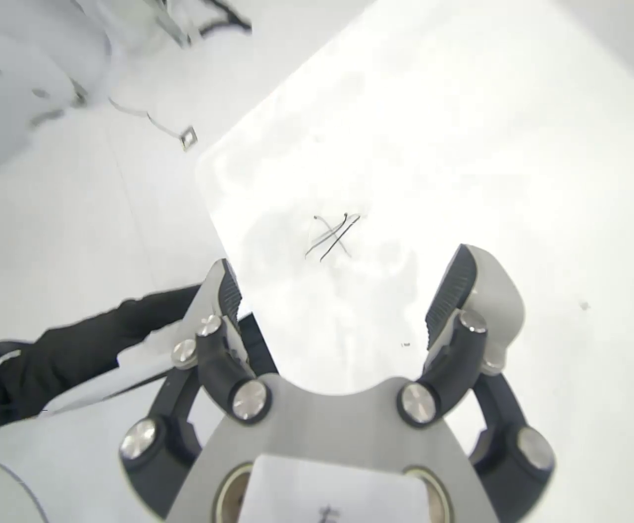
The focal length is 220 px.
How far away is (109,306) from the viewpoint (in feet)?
4.669

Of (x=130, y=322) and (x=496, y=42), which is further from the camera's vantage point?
(x=130, y=322)

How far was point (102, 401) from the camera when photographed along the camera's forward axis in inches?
10.64

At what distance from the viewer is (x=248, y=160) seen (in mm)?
404

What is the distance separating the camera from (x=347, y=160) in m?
0.351

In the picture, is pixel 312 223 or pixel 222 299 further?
pixel 312 223

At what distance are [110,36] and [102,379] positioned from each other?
2.587 metres

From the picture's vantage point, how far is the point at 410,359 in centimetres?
30.3

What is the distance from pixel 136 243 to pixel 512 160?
1872 mm

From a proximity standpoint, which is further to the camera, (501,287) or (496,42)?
(496,42)

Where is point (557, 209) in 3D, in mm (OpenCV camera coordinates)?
(270, -43, 269)

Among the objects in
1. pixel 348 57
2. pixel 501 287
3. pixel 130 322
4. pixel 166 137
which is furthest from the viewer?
pixel 166 137

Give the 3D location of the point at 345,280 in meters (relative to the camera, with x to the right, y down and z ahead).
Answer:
(0.015, 0.054, 0.338)

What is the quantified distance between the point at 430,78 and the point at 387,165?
14.1 centimetres

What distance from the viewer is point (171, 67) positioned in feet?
4.698

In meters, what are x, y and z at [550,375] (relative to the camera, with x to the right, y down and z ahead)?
(0.250, 0.153, 0.258)

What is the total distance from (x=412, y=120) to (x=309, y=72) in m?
0.205

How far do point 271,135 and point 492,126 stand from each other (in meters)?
0.344

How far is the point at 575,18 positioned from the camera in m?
0.283

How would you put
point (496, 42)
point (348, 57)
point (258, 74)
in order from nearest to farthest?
point (496, 42), point (348, 57), point (258, 74)

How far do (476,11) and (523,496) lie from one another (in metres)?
0.500

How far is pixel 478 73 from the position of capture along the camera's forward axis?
0.309 meters

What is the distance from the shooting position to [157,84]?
4.786 feet
